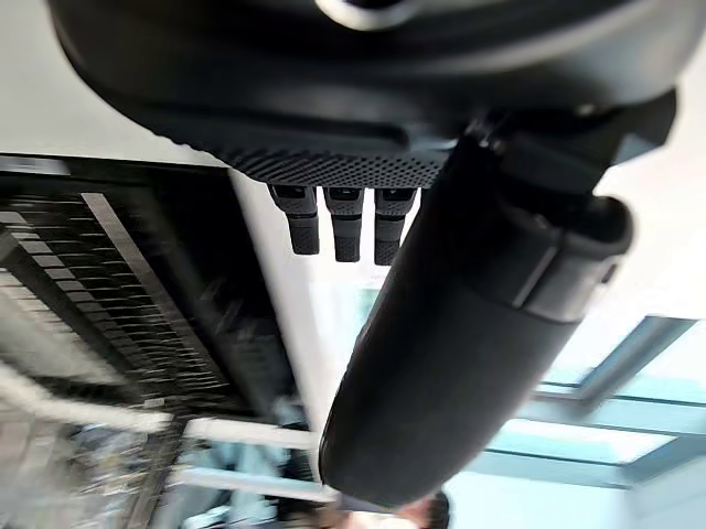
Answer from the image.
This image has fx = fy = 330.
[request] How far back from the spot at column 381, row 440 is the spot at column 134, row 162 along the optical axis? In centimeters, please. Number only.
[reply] 19.1
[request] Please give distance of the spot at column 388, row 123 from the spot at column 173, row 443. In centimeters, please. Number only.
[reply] 74.3
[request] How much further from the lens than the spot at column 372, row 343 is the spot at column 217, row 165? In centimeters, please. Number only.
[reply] 18.6
